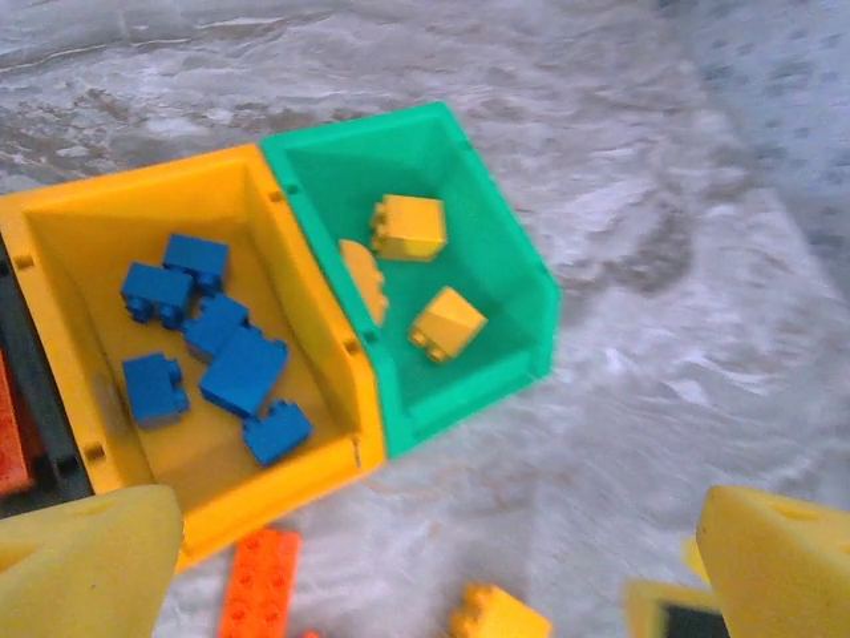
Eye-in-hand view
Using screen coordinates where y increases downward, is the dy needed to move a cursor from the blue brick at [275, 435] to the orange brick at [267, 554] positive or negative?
positive
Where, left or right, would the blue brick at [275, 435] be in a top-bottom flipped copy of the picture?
left
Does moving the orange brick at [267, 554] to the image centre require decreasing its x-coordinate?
no
